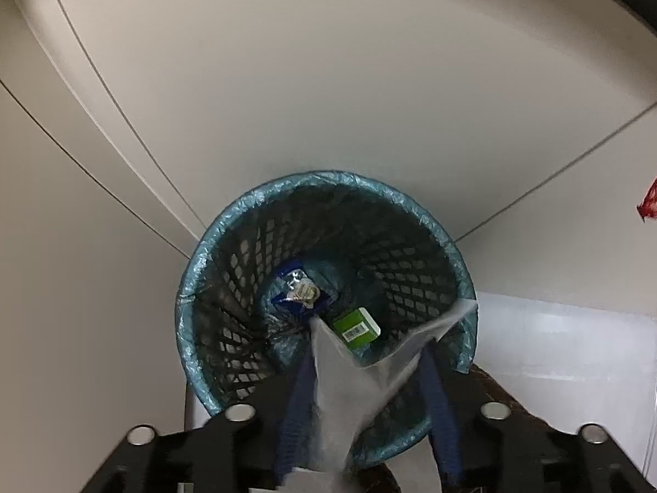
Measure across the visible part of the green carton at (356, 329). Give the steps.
Real size ≈ 5.1 cm
Opposite edges: (346, 315), (368, 345)
Apparent size = √((368 - 346)² + (345 - 315)²) = 37 px
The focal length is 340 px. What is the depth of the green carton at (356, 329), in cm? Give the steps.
Distance = focal length · real size / apparent size = 340 · 5.1 / 37 = 46.9 cm
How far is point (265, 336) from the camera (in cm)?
49.7
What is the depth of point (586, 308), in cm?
85.9
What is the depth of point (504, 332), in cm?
84.0
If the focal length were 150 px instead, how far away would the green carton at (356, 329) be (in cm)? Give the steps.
Distance = focal length · real size / apparent size = 150 · 5.1 / 37 = 20.7 cm
